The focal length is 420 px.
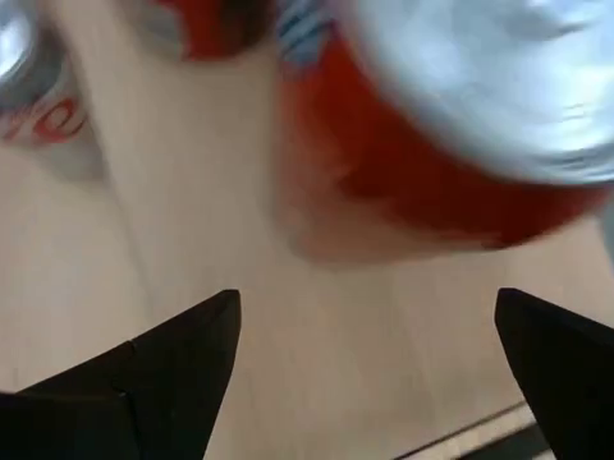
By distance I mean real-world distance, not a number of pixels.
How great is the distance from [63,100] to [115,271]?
0.420 feet

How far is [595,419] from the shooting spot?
69 mm

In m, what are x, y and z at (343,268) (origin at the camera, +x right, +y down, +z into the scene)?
(0.015, 0.016, 0.166)

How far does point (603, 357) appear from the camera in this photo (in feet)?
0.219

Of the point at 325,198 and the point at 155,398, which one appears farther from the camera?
the point at 325,198

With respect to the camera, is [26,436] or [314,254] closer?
[26,436]

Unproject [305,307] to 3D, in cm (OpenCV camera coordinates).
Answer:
(-0.1, 3.0, 16.2)

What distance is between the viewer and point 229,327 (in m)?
0.097

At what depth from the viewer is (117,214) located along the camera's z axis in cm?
30.0

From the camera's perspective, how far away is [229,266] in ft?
0.526

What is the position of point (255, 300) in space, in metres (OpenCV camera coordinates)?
(-0.019, 0.027, 0.160)

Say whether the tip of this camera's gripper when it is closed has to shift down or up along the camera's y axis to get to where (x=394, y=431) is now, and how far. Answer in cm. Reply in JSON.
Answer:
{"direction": "down", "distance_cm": 6.0}

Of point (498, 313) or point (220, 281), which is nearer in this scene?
point (498, 313)

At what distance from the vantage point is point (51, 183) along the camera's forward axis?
0.297 meters

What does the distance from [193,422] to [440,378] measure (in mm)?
117

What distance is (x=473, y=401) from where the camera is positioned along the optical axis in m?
0.167

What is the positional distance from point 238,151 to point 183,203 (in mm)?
29

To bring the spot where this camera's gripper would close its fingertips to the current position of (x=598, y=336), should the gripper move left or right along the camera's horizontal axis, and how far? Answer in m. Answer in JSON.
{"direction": "right", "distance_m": 0.035}

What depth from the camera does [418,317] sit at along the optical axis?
6.60 inches

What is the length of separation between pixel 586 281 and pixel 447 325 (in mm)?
73

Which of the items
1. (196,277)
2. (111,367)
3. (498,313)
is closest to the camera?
(111,367)

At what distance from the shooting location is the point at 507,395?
0.170 m

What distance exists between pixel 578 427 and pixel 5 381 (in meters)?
0.323

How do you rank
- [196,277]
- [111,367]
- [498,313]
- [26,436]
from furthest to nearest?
[196,277], [498,313], [111,367], [26,436]

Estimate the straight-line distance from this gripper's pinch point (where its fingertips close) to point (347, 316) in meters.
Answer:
0.058

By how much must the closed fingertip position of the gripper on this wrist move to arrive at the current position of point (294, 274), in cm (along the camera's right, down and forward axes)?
(-2.2, -0.2, 5.5)

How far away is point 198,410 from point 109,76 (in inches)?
5.41
